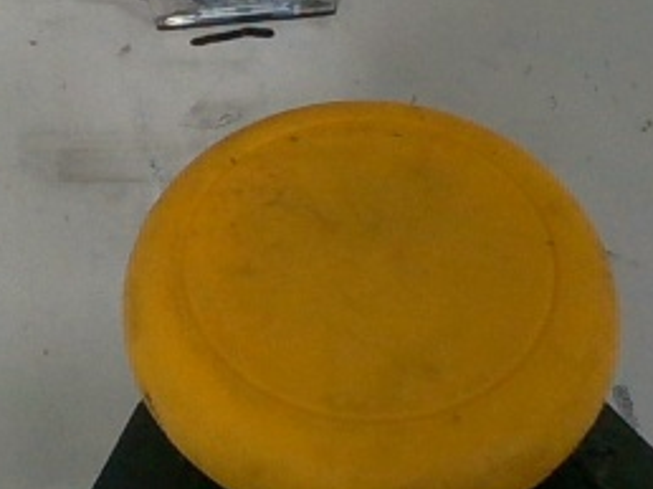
What's the distance to point [213, 171] from the camera position?
About 7.9cm
Does point [340, 206] lie farther from the camera than point [62, 203]?
No
Checking: how far is point [601, 396] from point [213, 171]?
About 3.3cm
